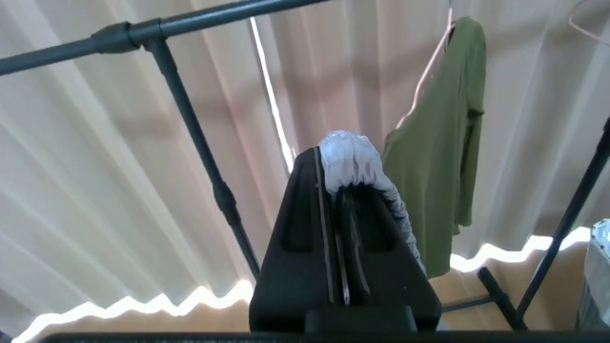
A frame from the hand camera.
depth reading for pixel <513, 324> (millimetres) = 999
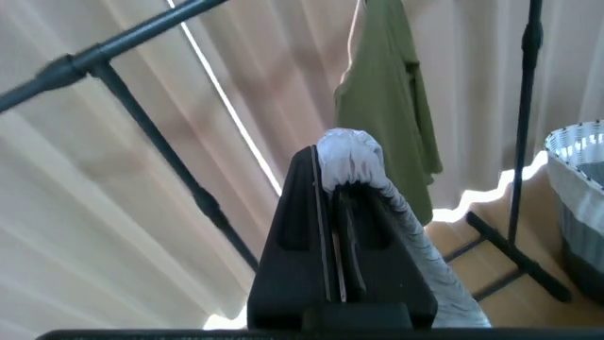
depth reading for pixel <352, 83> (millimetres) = 405
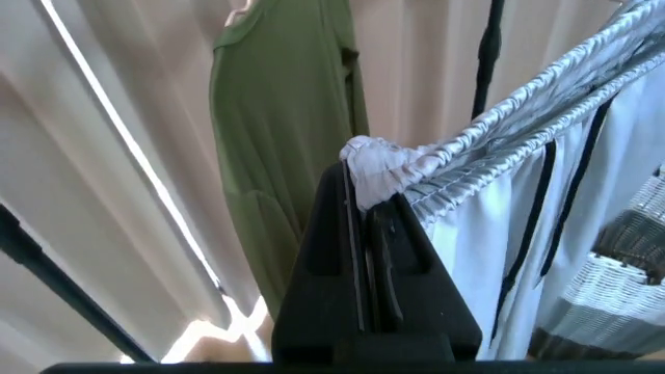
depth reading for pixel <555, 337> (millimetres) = 799
